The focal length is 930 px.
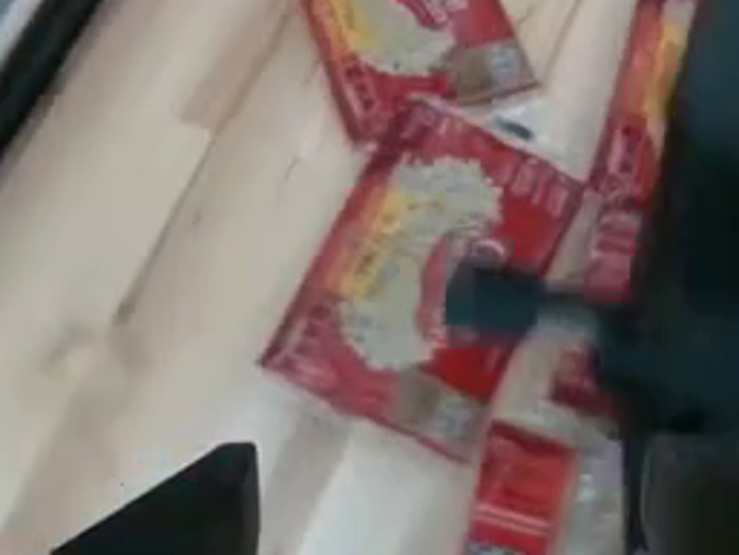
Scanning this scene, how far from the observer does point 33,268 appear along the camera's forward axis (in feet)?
1.57

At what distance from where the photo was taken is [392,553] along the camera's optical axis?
0.42 meters

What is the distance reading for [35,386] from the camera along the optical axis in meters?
0.45

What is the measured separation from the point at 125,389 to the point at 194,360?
1.42 inches

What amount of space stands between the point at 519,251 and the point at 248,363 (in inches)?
5.91

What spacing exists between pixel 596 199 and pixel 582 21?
0.12 meters

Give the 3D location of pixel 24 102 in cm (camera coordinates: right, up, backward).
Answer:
(-18.5, 9.4, -50.2)

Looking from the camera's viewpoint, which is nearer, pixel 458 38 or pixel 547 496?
pixel 547 496

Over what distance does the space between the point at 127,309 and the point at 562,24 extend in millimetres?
293

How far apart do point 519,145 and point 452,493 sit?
194mm

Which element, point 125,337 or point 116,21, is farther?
point 116,21

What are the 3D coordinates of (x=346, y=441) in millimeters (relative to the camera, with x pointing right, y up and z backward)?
(-11, -79, -445)

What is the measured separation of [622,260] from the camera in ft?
1.59

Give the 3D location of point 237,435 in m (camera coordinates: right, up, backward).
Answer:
(-0.064, -0.076, -0.445)

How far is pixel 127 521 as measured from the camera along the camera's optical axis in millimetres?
85

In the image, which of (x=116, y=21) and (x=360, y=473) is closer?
(x=360, y=473)

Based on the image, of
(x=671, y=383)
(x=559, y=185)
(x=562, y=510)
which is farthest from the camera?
(x=559, y=185)

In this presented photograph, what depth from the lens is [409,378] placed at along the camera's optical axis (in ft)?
1.50

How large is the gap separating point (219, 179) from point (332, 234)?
2.69 inches

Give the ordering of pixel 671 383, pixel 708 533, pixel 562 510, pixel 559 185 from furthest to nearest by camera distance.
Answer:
1. pixel 559 185
2. pixel 562 510
3. pixel 671 383
4. pixel 708 533

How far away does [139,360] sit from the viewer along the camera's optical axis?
1.506 ft

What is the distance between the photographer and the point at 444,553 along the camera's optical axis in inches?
16.74

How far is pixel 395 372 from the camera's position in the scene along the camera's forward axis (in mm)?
458
